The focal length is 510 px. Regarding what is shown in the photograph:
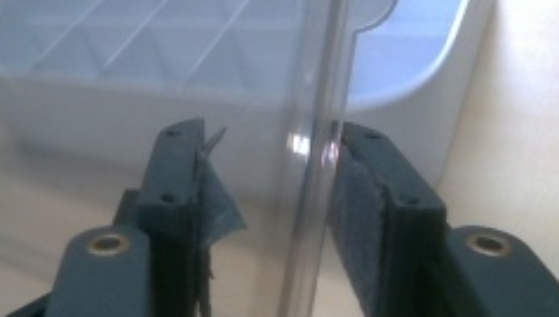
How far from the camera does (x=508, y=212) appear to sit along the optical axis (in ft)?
0.78

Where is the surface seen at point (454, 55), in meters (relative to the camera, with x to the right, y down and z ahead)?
(0.070, -0.042, 0.215)

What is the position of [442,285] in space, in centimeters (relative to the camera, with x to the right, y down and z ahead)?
(2.2, 1.7, 7.2)

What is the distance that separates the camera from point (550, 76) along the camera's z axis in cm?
28.5

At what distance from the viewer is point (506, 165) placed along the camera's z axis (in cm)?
25.4

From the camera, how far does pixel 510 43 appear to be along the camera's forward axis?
306 millimetres

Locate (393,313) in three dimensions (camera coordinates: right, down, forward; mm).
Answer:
(17, 23, 80)

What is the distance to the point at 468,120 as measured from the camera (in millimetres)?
276

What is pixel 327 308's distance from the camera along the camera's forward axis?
0.739 feet

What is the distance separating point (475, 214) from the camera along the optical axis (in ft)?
0.79

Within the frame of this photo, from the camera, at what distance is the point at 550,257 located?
0.22m

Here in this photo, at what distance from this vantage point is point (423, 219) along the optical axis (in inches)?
2.99
